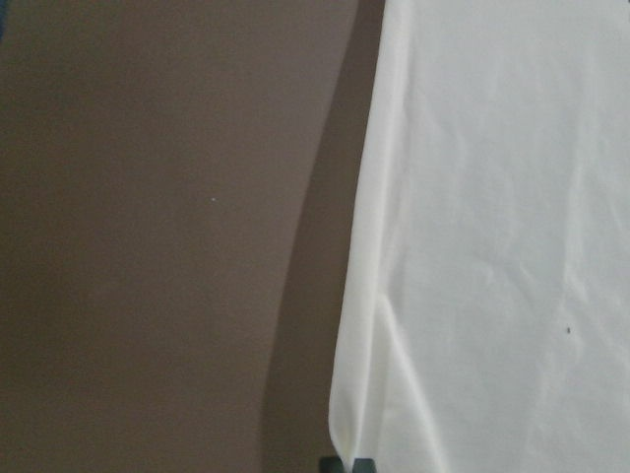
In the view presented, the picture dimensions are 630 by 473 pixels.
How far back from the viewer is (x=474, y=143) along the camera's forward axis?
212mm

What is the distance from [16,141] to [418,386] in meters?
0.18

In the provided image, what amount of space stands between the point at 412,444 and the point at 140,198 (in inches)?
5.62

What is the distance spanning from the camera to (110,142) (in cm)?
17.3

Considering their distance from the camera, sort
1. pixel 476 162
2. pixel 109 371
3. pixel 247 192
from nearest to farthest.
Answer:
1. pixel 109 371
2. pixel 247 192
3. pixel 476 162

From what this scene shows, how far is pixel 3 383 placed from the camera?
0.15m

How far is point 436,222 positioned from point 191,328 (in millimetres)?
112

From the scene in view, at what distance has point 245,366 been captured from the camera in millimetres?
172

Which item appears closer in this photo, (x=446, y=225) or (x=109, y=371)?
(x=109, y=371)

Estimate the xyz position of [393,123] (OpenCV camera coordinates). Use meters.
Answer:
(0.034, -0.051, 0.203)

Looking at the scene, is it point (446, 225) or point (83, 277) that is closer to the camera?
point (83, 277)

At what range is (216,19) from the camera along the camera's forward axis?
0.19 metres

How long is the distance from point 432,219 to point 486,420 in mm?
88

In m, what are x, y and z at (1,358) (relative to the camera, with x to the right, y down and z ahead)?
(-0.105, 0.040, 0.153)

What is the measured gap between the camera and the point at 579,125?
0.23m

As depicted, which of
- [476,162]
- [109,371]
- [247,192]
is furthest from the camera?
[476,162]

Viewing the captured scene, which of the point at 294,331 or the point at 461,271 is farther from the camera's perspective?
the point at 461,271

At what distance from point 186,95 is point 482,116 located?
134mm

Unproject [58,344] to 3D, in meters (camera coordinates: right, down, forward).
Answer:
(-0.089, 0.036, 0.158)

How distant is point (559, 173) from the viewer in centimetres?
22.2

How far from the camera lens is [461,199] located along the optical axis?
206 mm

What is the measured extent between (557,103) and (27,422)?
0.26 metres

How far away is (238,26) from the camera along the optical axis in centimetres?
19.3
